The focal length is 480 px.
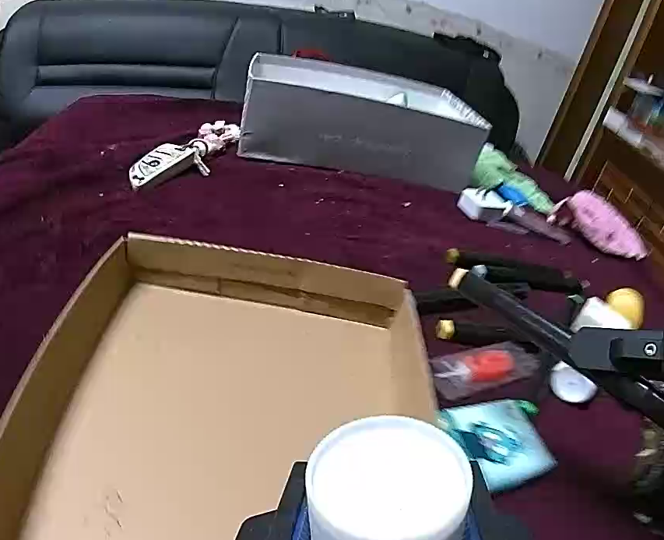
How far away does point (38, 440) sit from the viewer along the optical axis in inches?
7.66

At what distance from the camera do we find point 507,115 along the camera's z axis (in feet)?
5.16

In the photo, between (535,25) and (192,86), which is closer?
(192,86)

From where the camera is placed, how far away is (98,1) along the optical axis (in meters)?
1.24

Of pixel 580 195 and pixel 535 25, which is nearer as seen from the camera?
pixel 580 195

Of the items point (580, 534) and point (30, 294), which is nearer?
point (580, 534)

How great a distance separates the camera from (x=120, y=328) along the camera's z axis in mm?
278

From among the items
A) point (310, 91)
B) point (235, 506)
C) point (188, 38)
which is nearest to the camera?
point (235, 506)

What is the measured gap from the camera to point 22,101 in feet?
3.86

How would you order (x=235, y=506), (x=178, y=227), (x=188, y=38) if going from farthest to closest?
(x=188, y=38) > (x=178, y=227) > (x=235, y=506)

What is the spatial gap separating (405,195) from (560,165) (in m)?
1.40

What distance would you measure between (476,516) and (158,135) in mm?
553

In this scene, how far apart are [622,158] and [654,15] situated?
1.730 ft

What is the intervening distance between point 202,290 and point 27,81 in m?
1.37

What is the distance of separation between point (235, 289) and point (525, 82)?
1.82 m

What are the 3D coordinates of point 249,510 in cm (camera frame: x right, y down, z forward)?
(-4.1, 10.9, 19.9)

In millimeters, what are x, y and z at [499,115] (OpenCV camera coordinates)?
(568, -563, 1557)

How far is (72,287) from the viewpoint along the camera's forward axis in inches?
11.89

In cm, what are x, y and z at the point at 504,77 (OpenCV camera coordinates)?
(65.7, -79.5, 171.7)

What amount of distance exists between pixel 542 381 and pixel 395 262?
164 mm

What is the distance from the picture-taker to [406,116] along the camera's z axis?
51.3 cm

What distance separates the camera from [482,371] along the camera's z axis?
31.2 centimetres

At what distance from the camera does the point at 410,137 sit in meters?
0.53
